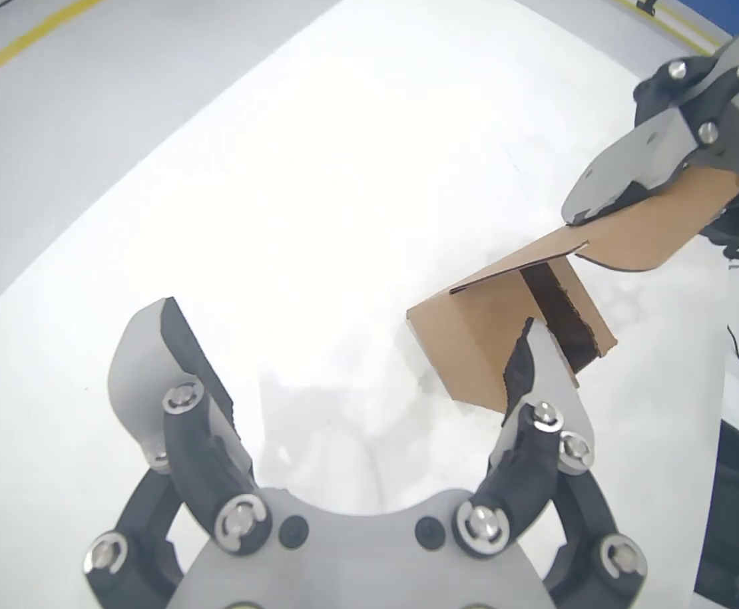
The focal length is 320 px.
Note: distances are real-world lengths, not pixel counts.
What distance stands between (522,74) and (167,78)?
131.1 cm

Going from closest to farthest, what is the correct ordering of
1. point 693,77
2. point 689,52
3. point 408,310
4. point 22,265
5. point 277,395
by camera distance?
1. point 693,77
2. point 277,395
3. point 408,310
4. point 22,265
5. point 689,52

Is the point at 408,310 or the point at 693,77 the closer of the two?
the point at 693,77

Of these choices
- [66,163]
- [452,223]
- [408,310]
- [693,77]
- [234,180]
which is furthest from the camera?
[66,163]

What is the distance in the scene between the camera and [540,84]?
0.41 metres

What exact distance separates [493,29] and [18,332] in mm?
632

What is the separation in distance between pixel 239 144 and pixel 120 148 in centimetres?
106.9

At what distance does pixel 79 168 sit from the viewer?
95.5cm

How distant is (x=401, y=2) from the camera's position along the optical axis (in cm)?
41.8

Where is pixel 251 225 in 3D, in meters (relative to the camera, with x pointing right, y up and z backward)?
(-0.096, 0.064, -0.260)

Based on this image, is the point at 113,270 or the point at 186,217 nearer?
the point at 113,270

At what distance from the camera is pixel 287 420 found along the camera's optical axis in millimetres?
216

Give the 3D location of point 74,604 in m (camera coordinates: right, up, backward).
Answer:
(-0.171, -0.173, -0.157)

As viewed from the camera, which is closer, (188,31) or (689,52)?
(188,31)

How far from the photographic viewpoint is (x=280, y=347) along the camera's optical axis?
0.23 m

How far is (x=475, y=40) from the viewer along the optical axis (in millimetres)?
420

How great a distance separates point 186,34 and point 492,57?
1.45 m

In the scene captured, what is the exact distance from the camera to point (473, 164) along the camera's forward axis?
13.25 inches

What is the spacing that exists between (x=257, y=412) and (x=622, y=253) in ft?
0.70

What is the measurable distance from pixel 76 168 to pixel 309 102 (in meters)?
1.10

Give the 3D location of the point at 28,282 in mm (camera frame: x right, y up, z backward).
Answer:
(-241, 16, -209)

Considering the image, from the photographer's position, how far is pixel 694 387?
11.70 inches

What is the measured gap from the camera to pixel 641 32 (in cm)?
183.6
